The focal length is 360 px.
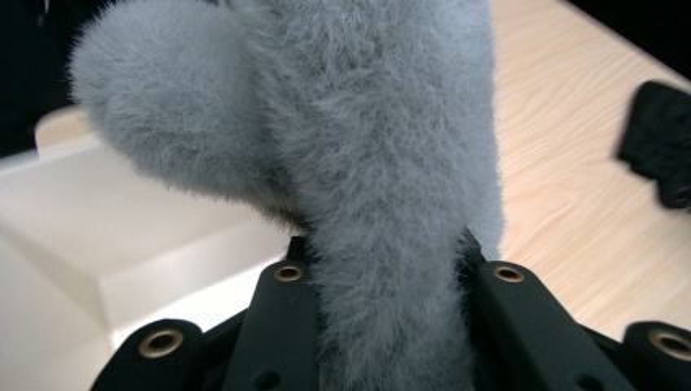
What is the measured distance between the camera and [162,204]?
0.276m

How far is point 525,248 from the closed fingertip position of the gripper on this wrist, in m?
0.296

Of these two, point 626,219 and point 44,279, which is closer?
point 44,279

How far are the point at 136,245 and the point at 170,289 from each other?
0.047 meters

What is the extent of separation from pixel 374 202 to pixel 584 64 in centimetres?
60.2

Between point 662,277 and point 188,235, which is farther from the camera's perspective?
point 662,277

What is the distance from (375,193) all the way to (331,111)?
0.018 m

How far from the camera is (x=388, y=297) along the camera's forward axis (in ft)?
0.228

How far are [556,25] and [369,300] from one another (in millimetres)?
665

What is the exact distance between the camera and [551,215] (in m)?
0.375

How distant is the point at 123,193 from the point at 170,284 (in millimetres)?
96

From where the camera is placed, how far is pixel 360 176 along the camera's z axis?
6.9cm

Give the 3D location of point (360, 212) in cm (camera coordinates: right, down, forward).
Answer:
(0.3, 0.3, 7.0)

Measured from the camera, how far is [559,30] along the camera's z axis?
1.828 ft

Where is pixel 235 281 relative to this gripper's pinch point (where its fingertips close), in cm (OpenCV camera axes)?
(-10.7, 6.8, 19.7)

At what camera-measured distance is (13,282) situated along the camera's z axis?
0.220m

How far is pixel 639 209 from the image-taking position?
39.0 cm

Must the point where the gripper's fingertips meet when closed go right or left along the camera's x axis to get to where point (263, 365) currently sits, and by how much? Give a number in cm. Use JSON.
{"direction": "left", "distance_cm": 2.1}

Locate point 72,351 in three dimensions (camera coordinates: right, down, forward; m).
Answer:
(-0.192, 0.109, 0.246)

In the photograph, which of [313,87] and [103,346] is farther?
[103,346]

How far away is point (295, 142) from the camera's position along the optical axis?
0.071 meters

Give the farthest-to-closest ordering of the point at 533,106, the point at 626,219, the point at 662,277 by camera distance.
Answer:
the point at 533,106
the point at 626,219
the point at 662,277

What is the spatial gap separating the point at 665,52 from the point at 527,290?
76.5 centimetres

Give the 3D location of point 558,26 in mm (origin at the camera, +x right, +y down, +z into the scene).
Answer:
(340, -271, 562)

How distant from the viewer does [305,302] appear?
0.216 ft

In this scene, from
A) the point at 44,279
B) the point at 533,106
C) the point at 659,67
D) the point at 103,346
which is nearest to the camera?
the point at 44,279

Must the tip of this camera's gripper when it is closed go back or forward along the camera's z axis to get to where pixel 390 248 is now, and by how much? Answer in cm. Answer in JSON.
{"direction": "back", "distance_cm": 4.4}
